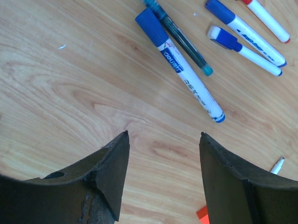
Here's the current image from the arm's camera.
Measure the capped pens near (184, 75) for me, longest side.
14.1 cm
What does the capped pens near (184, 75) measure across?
1.4 cm
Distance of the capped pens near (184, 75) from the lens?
20.0 cm
